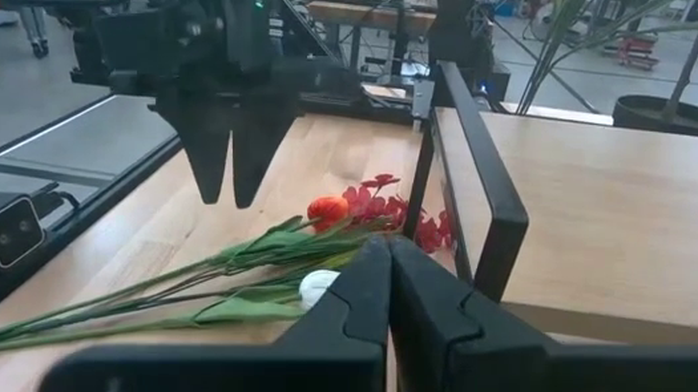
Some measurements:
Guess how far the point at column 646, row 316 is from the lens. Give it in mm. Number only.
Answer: 141
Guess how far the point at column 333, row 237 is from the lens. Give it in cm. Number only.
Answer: 37.7
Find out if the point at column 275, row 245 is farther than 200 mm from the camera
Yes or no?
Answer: Yes
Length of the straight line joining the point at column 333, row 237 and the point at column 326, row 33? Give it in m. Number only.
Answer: 1.653
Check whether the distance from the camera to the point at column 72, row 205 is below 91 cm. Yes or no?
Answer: Yes
